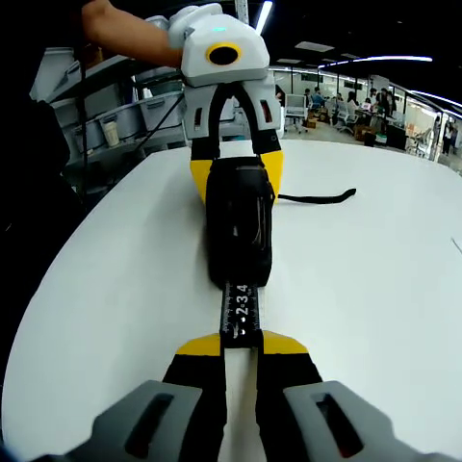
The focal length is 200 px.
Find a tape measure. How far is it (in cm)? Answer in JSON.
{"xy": [239, 326], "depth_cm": 11.9}
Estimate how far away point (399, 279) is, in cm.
14.7
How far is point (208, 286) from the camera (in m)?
0.16
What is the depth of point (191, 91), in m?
0.16
